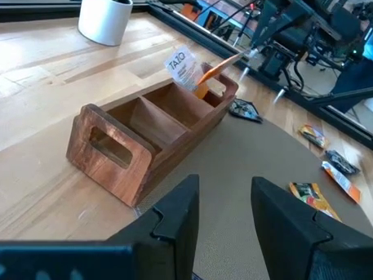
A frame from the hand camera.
Depth reading at the spot at (174, 136) in millimeters?
Around 284 mm.
Could you check if the spot at (14, 160) is closer to the camera than 100 mm?
no
Looking at this photo, would you say the spot at (241, 197) is nearer to the camera than the whitish sachet at (180, 66)?
yes
What distance is the spot at (48, 63) from the camera at in millimeters?
Its depth is about 352 mm.
Tell me the distance from the viewpoint to the spot at (212, 44). [millimeters]
701 mm, roughly.
Say the depth of the spot at (272, 229). [millimeters]
Somewhere near 81 mm.
